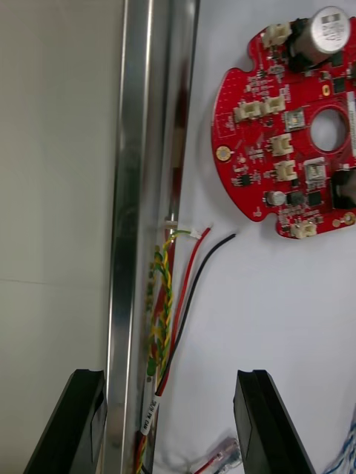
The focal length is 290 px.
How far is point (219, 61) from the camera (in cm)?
13.0
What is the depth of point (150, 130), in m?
0.113
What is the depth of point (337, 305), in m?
0.156
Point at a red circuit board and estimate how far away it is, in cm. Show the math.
Position in the image: (250, 149)
Edges: (284, 44), (284, 236)
Span in the image = 236 - 44 = 192 px
Physical span ~ 8.0 cm
Distance = focal length * physical span / span in the image = 290 * 8.0 / 192 = 12.1 cm
